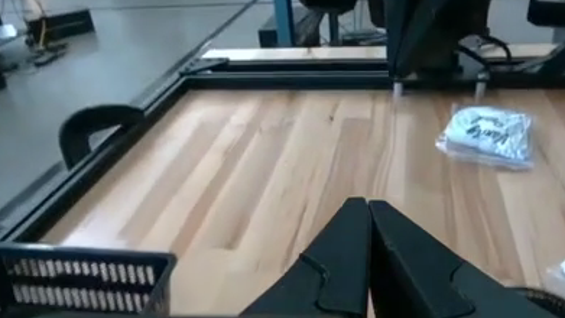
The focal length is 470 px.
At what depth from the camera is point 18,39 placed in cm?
401.9

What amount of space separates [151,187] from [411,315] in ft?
1.50

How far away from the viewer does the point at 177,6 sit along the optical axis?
15.824 feet

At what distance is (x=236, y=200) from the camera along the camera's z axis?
460mm

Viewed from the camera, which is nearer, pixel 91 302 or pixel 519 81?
pixel 91 302

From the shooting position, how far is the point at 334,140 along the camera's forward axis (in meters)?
0.54

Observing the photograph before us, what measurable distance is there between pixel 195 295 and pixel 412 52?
0.24 metres

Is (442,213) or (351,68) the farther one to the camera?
(351,68)

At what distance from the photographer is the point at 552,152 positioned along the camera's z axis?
46.2 cm

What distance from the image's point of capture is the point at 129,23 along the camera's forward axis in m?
4.42

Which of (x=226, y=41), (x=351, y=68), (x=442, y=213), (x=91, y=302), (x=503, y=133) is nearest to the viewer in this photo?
(x=91, y=302)

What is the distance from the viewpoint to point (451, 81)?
2.001 ft

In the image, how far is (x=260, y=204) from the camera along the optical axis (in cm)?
45.0

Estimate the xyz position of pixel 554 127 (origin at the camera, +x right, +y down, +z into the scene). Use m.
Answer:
(0.306, -0.035, 0.500)

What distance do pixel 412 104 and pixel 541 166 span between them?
0.19 metres

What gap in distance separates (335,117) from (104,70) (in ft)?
10.57

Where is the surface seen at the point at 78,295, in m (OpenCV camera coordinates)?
(-0.144, 0.097, 0.347)

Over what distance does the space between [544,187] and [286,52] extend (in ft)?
1.71

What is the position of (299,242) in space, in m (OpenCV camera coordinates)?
(0.015, 0.069, 0.396)

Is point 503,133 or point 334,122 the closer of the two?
point 503,133

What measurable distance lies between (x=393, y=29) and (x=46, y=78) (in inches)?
144.46

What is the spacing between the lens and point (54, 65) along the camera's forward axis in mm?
3658

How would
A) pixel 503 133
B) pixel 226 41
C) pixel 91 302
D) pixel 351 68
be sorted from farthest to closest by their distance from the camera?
pixel 226 41 → pixel 351 68 → pixel 503 133 → pixel 91 302
